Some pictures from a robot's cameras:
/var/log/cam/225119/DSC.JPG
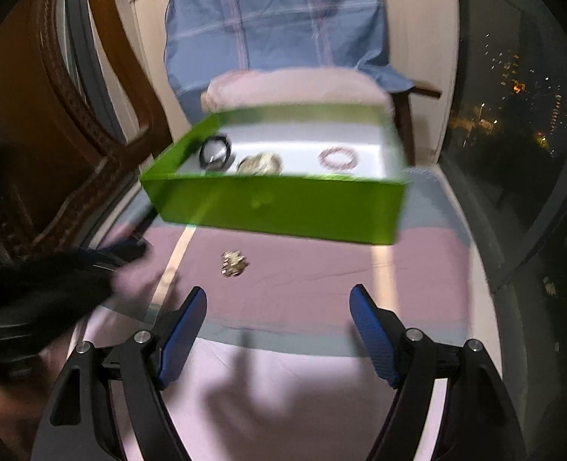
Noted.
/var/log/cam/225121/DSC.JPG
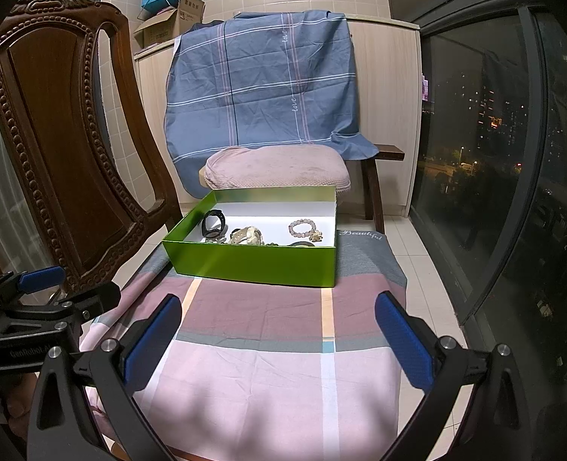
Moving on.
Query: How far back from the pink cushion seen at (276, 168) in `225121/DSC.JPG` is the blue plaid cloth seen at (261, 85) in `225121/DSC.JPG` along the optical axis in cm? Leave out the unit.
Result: 37.2
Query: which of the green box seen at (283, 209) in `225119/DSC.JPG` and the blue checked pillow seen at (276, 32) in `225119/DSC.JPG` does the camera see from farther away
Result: blue checked pillow
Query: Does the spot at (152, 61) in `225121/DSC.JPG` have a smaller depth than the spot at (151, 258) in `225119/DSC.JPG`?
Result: No
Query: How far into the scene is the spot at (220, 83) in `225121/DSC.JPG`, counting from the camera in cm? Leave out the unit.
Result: 92.1
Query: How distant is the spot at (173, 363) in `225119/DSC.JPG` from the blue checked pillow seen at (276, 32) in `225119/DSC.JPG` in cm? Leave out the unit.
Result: 103.8
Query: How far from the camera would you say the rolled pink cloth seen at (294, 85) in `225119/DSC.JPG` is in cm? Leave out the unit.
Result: 38.2
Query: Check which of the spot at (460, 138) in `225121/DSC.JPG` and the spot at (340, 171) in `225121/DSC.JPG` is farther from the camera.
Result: spot at (460, 138) in `225121/DSC.JPG`
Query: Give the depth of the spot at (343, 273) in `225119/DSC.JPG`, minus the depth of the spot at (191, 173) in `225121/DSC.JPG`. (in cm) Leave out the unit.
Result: -79.2
